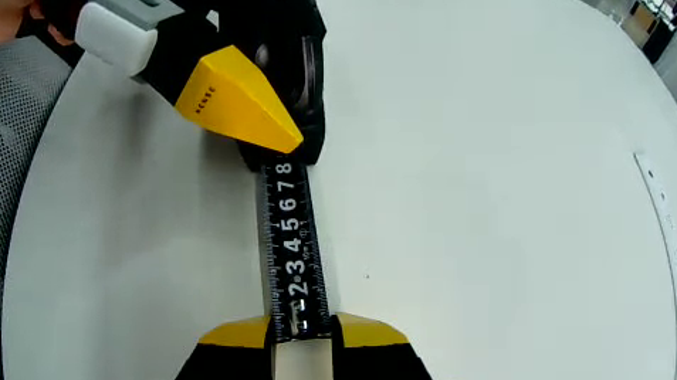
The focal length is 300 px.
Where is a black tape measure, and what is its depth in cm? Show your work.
Position in the image: (291, 260)
Edges: (263, 255), (318, 246)
Span in pixels = sqrt((318 - 263)^2 + (255 - 246)^2) = 56 px
Real span: about 2.3 cm
Distance = focal length * real span / span in pixels = 300 * 2.3 / 56 = 12.3 cm
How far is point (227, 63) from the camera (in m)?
0.103
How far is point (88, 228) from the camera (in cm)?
14.5
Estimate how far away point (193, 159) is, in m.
0.167
